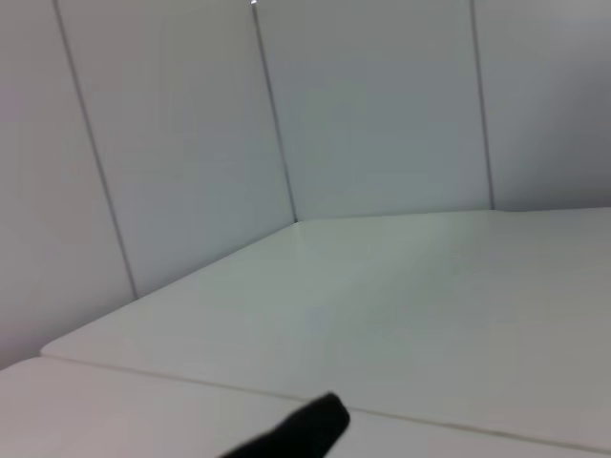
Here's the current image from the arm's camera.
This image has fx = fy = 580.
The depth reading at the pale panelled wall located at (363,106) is 1069 mm.
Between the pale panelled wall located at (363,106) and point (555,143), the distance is 340 mm.
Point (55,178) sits 822 mm from the camera.
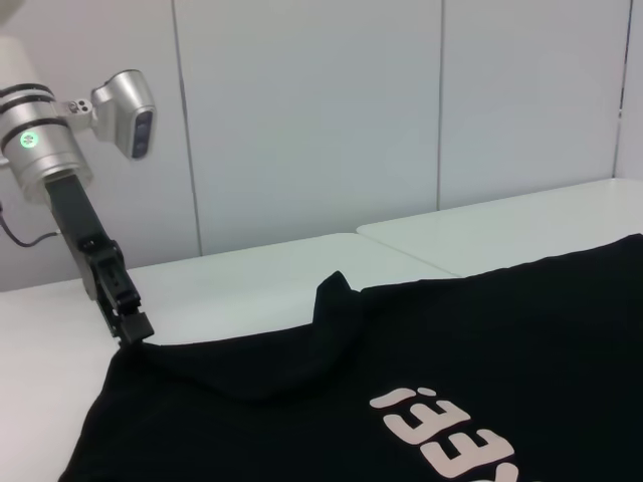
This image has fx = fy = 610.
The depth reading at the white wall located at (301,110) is 897 mm.
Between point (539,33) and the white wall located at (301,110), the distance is 449 mm.
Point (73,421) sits 451 mm from the camera.
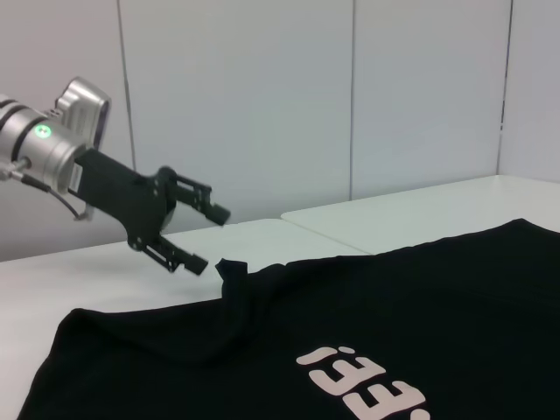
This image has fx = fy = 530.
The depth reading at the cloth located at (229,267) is 564 mm.
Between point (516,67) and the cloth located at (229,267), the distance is 896 mm.
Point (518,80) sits 1159 mm from the camera.
